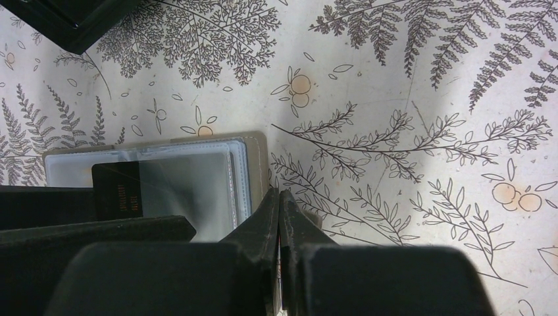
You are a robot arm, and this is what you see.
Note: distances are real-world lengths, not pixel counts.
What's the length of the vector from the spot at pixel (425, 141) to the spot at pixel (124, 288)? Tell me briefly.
About 13.3cm apart.
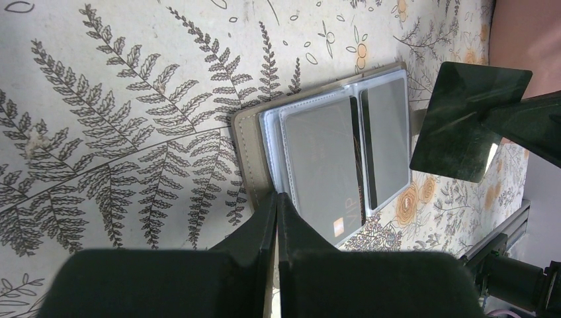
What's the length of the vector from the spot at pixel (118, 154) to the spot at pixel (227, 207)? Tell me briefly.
About 5.4cm apart.
